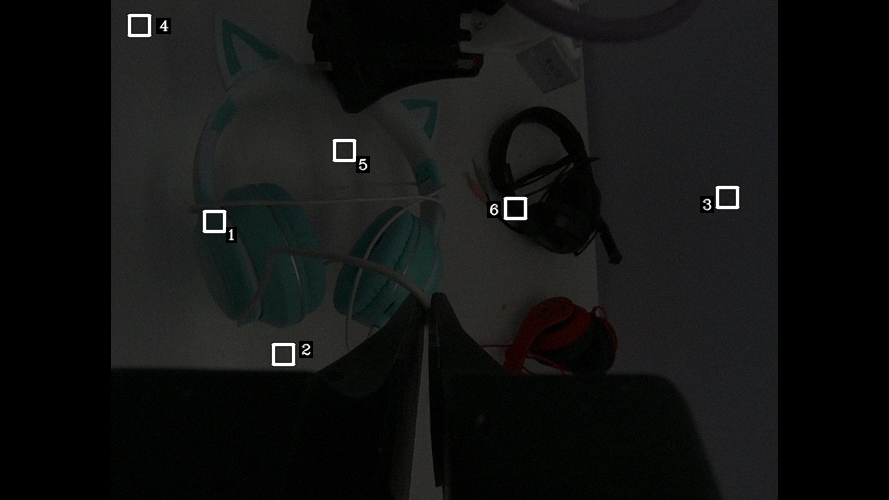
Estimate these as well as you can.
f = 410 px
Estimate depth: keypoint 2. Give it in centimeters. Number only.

36.1

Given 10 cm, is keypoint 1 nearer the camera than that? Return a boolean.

false

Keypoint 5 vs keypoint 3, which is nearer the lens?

keypoint 5

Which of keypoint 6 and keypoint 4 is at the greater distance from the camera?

keypoint 6

